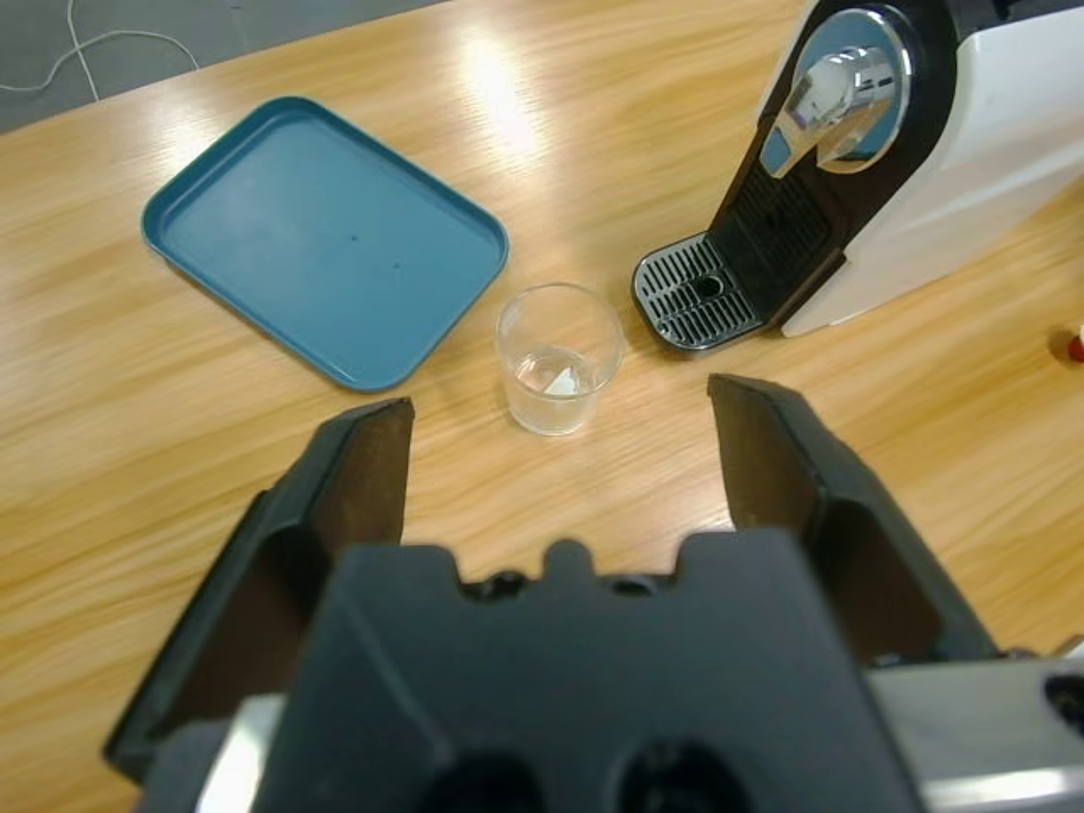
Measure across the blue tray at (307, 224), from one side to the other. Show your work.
Actual span ≈ 17.3 cm
Opposite edges: (261, 327), (386, 147)
Span in the image = √((386 − 261)² + (327 − 147)²) = 219 px
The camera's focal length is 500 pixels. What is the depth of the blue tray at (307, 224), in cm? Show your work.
Depth = focal length × actual span ÷ span in the image = 500 × 17.3 ÷ 219 = 39.5 cm
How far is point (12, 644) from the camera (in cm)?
28.9
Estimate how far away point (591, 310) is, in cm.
30.9
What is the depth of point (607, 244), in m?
0.392
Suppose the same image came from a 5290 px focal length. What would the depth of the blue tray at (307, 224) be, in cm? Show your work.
Depth = focal length × actual span ÷ span in the image = 5290 × 17.3 ÷ 219 = 417.9 cm
